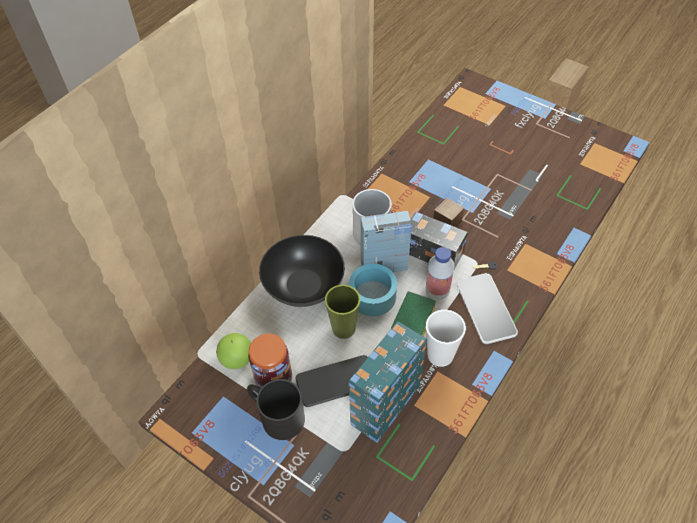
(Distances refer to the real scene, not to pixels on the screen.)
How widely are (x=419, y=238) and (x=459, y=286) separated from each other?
131 mm

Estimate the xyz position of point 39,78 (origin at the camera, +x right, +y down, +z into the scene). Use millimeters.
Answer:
(-1241, -733, 2786)

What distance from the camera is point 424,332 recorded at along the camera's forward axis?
4.538ft

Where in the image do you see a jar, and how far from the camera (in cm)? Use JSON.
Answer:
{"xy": [269, 359], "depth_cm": 123.6}

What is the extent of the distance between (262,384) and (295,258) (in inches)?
12.35

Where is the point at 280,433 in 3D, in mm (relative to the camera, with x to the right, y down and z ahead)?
(-121, 308, 1243)

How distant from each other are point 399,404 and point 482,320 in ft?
0.88

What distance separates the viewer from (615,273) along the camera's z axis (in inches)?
92.55

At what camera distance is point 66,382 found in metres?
1.56

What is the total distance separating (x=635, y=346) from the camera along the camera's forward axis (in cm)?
218.4

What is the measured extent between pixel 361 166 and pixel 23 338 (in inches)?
51.46

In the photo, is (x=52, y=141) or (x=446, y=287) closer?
(x=52, y=141)

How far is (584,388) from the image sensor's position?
6.897 ft

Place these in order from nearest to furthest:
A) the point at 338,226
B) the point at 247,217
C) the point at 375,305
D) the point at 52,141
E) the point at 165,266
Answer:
the point at 52,141
the point at 375,305
the point at 338,226
the point at 165,266
the point at 247,217

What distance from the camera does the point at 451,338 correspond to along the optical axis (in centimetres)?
134.7

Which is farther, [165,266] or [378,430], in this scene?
[165,266]

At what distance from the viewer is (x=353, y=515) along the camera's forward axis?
3.892 ft

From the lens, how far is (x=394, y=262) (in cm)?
145.7
